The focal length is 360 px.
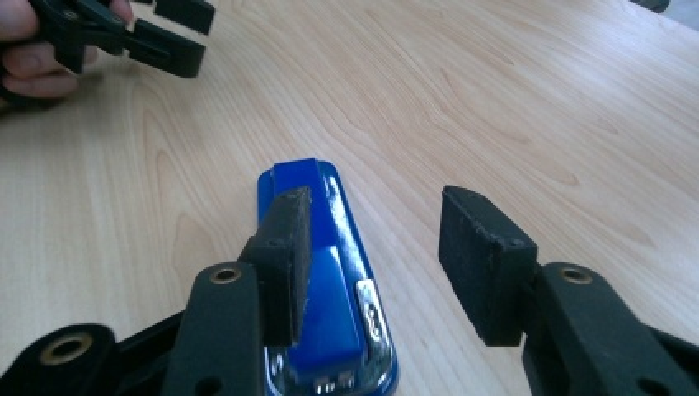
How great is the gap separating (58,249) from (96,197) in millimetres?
37

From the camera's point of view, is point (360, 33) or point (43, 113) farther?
point (360, 33)

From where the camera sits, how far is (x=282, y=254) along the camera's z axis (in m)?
0.071

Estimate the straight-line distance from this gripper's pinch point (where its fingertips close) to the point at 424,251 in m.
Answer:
0.091

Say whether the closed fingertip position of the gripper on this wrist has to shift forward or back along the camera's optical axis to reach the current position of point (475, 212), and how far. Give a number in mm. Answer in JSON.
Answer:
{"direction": "back", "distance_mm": 27}

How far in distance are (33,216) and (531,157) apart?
1.015 ft

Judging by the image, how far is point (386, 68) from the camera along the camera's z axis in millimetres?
297

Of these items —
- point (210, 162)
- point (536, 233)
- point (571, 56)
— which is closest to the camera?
point (536, 233)

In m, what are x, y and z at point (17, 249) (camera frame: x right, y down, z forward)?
(-0.182, 0.029, 0.196)

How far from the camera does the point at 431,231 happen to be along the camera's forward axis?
20.2 centimetres

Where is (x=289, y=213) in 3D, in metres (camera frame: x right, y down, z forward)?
(-0.014, 0.004, 0.086)

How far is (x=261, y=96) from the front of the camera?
276 mm

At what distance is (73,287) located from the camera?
183 millimetres

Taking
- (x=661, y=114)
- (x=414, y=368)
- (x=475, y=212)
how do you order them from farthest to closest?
(x=661, y=114), (x=414, y=368), (x=475, y=212)

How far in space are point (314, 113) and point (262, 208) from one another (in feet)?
0.320

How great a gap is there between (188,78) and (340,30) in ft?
0.468

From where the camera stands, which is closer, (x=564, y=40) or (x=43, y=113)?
(x=43, y=113)

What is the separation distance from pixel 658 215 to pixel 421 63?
19.5cm

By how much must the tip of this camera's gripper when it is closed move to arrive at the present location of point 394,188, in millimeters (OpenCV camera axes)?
(19, -12, 108)

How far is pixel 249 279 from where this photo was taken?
2.63 inches

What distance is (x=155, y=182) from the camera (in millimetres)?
225

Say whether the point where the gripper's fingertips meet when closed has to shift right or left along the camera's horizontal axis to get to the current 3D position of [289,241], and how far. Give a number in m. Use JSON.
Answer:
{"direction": "left", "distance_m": 0.021}

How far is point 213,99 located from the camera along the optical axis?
0.898 feet

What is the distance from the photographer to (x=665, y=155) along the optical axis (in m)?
0.237

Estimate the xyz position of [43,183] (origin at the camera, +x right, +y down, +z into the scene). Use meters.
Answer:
(-0.192, -0.008, 0.224)

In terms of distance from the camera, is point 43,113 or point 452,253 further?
point 43,113

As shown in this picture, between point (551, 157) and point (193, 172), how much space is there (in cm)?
23.4
